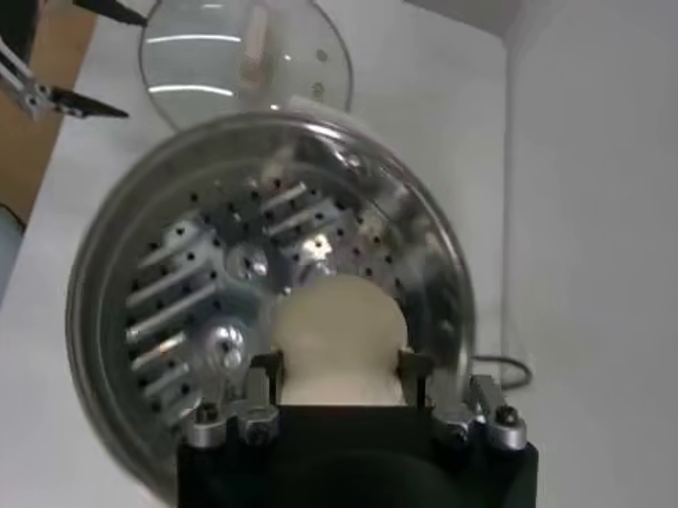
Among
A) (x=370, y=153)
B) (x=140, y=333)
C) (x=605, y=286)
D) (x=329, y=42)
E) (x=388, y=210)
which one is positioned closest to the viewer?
(x=140, y=333)

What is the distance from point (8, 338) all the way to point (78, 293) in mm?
245

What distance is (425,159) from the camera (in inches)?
25.34

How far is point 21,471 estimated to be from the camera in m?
0.420

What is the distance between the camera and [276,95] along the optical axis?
601 mm

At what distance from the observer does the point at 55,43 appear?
3.924ft

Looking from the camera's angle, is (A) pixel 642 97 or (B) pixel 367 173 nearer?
(B) pixel 367 173

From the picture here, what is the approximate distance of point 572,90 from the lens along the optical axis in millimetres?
600

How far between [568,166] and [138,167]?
503 millimetres

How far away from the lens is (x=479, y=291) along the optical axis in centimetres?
61.7

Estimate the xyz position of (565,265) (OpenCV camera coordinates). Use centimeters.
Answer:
(26.6, 1.4, 54.8)

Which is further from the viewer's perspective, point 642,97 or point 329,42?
point 329,42

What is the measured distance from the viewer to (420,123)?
0.657 meters

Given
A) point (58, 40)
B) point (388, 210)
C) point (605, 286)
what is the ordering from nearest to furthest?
point (388, 210)
point (605, 286)
point (58, 40)

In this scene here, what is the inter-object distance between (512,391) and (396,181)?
14.10 inches

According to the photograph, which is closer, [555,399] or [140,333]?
[140,333]

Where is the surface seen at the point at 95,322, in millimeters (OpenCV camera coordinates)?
(-166, 47, 304)

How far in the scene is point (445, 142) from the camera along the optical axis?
0.661m

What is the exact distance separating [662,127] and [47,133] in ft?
4.551

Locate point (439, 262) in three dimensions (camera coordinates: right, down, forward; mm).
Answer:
(80, 7, 372)

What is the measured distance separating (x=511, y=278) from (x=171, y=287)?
45.8cm

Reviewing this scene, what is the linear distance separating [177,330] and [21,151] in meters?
1.174

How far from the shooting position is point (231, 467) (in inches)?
5.28
